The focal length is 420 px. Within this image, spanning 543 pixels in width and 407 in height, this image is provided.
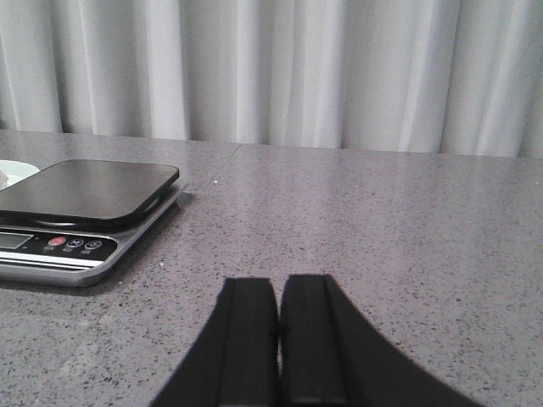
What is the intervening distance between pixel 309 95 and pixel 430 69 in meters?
0.194

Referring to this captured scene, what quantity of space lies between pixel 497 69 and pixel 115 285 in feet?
2.092

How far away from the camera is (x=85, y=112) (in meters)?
0.775

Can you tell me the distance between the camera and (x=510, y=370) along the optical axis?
0.244 m

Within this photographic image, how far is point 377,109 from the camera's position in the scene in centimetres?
70.6

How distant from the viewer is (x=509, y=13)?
62.7 cm

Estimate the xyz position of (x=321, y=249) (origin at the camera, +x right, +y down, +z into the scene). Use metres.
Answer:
(0.048, 0.050, 0.376)

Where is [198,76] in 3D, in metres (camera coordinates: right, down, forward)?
(-0.122, -0.204, 0.729)

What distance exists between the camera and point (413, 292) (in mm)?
316

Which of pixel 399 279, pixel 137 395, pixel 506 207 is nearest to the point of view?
pixel 137 395

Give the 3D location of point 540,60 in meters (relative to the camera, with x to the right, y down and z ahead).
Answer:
(0.417, -0.205, 0.647)

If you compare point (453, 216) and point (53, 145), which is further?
point (53, 145)

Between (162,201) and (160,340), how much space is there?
0.176 meters

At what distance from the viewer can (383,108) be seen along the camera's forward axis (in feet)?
2.309

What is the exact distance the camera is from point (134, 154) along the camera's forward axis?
64.8 centimetres

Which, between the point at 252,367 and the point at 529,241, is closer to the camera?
the point at 252,367

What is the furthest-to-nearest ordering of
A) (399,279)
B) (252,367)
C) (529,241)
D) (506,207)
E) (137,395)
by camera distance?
(506,207) > (529,241) > (399,279) > (137,395) > (252,367)

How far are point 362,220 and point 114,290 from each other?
9.86 inches

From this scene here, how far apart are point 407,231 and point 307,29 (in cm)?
40.1

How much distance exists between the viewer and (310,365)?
0.244 ft

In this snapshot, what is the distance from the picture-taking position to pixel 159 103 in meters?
0.735

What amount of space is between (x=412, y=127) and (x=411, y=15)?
17.3 centimetres

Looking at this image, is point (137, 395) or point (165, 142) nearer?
point (137, 395)
